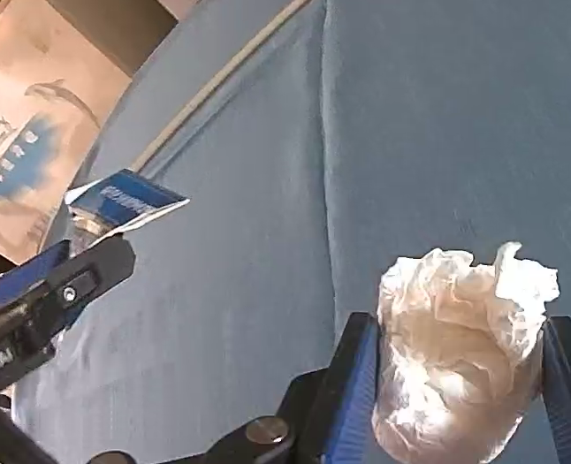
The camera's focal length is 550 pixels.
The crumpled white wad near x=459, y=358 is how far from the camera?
about 0.114 metres

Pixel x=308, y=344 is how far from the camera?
about 0.257 metres

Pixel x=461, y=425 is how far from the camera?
about 0.112 metres

